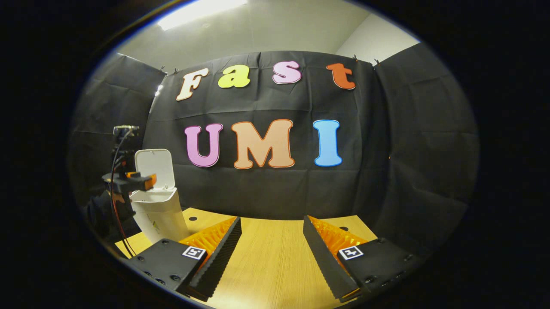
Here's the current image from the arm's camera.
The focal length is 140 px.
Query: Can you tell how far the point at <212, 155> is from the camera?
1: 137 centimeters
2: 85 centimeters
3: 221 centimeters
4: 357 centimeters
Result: 2
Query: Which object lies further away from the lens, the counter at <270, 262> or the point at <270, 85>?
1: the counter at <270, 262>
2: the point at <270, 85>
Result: 2
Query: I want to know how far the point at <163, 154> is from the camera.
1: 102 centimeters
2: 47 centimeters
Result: 2
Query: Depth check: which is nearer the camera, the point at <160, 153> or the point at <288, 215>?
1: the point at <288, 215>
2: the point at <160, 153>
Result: 2
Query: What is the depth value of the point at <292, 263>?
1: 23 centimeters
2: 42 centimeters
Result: 2
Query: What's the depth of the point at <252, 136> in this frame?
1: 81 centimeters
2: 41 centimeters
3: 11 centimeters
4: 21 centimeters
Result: 1
